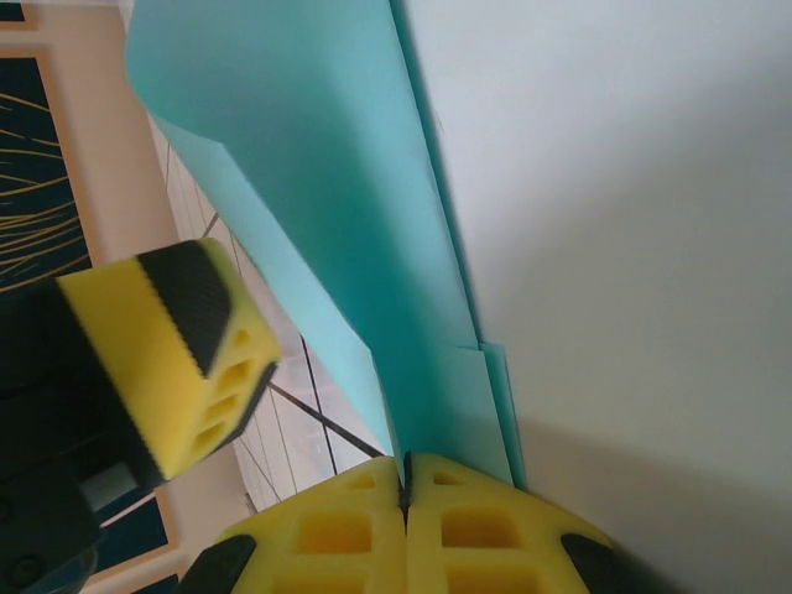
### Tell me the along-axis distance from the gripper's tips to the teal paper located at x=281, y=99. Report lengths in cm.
2.3 cm.

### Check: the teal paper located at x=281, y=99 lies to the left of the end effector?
Yep.

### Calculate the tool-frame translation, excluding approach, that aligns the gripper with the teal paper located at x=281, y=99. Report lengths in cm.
Left: 2.2 cm and up: 6.6 cm.

